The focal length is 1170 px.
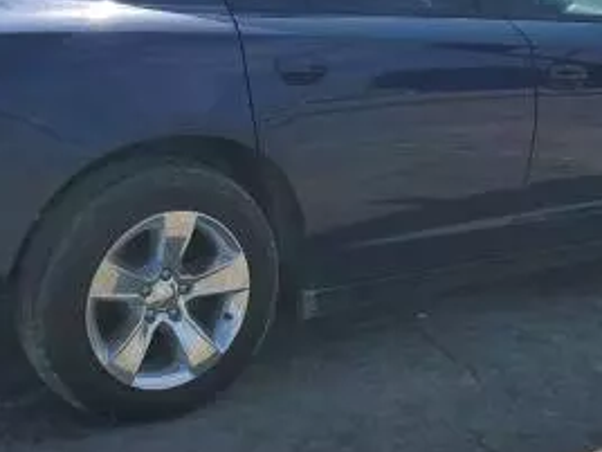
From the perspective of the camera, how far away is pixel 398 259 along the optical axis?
11.9 ft

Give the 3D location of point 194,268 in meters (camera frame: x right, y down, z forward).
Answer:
(-0.30, 0.12, 3.25)

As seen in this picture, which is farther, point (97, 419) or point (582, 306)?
point (582, 306)

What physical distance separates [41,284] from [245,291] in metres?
0.60

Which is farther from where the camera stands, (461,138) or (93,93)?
(461,138)

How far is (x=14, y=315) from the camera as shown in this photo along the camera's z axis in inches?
119

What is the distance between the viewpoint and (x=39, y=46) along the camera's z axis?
2.89 m

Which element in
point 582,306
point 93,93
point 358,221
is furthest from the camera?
point 582,306

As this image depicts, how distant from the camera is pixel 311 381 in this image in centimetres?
360

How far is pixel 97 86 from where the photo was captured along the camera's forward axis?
295 centimetres

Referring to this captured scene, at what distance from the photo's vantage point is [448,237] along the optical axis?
3.69 m

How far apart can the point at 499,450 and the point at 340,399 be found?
0.51 m

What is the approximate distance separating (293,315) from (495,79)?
0.97 metres

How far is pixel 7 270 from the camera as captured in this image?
116 inches

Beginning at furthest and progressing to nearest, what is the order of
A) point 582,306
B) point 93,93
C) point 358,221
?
1. point 582,306
2. point 358,221
3. point 93,93

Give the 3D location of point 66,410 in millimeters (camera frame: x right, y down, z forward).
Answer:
(-664, 519, 3315)

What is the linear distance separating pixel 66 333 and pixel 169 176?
49 centimetres

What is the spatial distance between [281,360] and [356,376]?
0.83ft

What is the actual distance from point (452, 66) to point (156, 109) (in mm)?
1014

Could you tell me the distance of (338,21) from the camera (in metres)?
3.39

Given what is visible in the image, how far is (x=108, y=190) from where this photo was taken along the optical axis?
3.00 meters

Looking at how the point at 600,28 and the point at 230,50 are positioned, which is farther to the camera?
the point at 600,28

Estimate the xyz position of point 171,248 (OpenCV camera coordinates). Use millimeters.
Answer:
(-350, 60, 3155)
